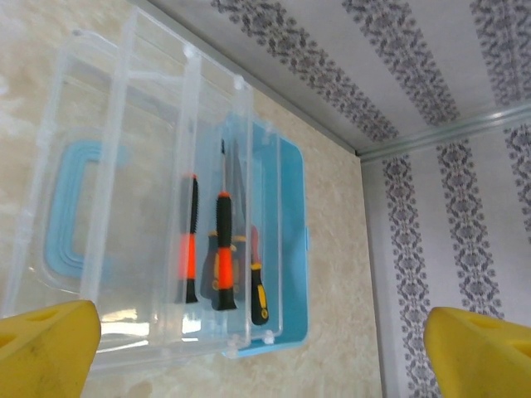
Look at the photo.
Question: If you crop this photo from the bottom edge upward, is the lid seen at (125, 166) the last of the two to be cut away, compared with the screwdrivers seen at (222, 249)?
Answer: Yes

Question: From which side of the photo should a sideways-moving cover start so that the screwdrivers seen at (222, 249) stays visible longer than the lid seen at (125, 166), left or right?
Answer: Left

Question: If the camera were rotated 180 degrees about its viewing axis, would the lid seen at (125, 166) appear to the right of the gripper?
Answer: Yes

